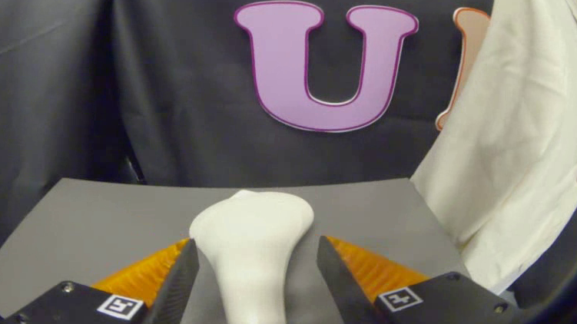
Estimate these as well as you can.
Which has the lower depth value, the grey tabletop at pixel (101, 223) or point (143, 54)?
Of the two, the grey tabletop at pixel (101, 223) and point (143, 54), the one nearest the camera is the grey tabletop at pixel (101, 223).
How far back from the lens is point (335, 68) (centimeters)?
Point (335, 68) is at a depth of 42.8 centimeters.
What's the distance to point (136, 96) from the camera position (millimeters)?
Point (136, 96) appears at a camera distance of 350 millimeters.
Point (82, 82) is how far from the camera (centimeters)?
Point (82, 82) is at a depth of 26.7 centimeters.
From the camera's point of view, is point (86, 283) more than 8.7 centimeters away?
yes
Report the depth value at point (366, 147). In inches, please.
In this image, the depth of point (366, 147) is roughly 21.7 inches.
